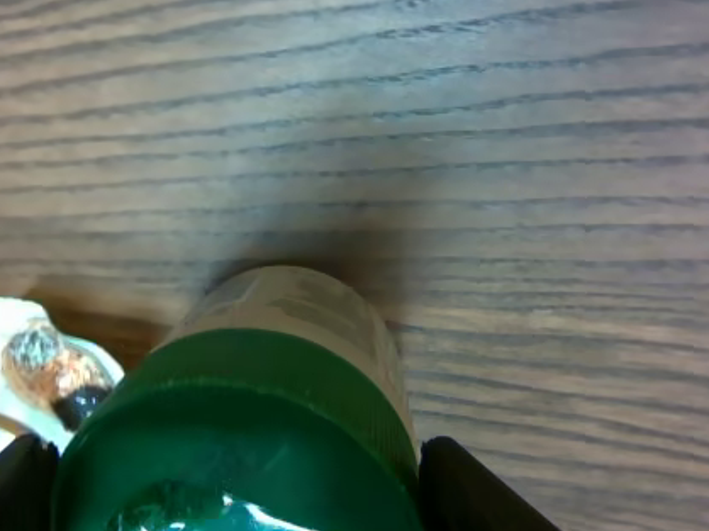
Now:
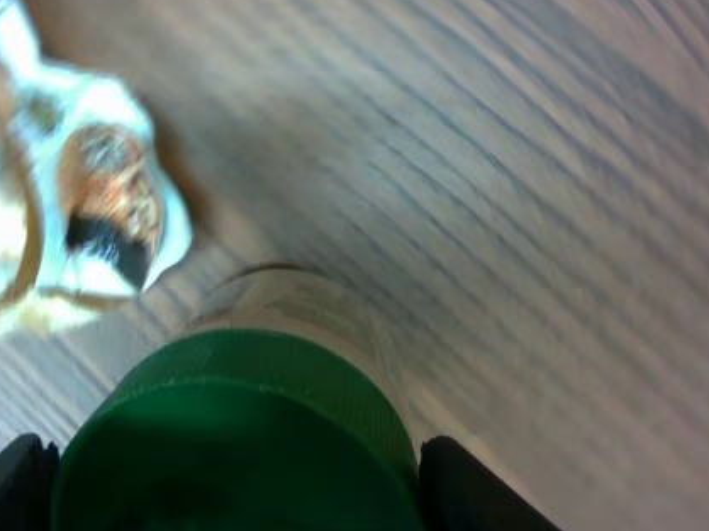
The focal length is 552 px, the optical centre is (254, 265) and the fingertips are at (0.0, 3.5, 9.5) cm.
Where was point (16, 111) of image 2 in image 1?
out of view
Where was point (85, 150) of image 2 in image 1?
[22, 357]
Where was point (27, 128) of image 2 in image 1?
out of view
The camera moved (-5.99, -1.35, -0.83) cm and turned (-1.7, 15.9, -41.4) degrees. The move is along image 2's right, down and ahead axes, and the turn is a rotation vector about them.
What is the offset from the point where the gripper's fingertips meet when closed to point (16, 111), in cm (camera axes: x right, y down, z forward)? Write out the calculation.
In image 1: out of view, so can't triangulate
Estimated depth ≈ 13.2 cm
Right of the camera = (x − centre x) × depth / focal length = (16 − 254) × 13.2 / 552 = -5.7 cm
Down from the camera = (y − centre y) × depth / focal length = (111 − 265) × 13.2 / 552 = -3.7 cm
Offset = (right, down, depth) − fingertips = (-5.7, -3.7, 13.2) − (0.0, 3.5, 9.5) = (-5.7, -7.2, 3.7) cm
Is that point where the fingertips would close? no
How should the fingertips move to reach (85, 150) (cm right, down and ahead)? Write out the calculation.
In image 1: (22, 357)
Lens distortion: small
With the camera's turn undone = (22, 357) rotated by (1.7, -15.9, 41.4) degrees = (-172, 88)
Shift in x = -172 − 85 = -257 px
Pixels from centre = -172 − 254 = -426 px
Depth = (focal length × move right − pixels from centre × move ahead) / shift = (552 × (-5.99) − (-426) × (-0.83)) / (-257) = (-3306.48 − 353.58) / (-257) = -3660.06 / (-257) = 14.2 cm
Right of the camera = (x − centre x) × depth / focal length = (85 − 254) × 14.2 / 552 = -4.3 cm
Down from the camera = (y − centre y) × depth / focal length = (150 − 265) × 14.2 / 552 = -3.0 cm
Offset = (right, down, depth) − fingertips = (-4.3, -3.0, 14.2) − (0.0, 3.5, 9.5) = (-4.3, -6.5, 4.7) cm
Is that point where the fingertips would close? no
